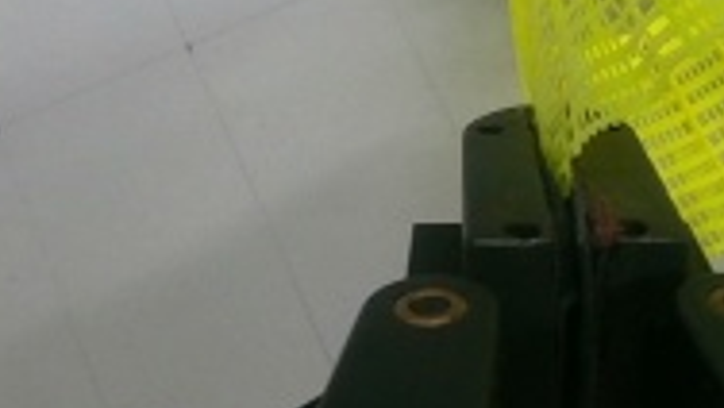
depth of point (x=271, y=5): 132 mm
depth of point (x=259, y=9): 132 mm
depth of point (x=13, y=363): 123 mm
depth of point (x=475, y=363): 70 mm
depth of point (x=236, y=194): 126 mm
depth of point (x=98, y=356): 122 mm
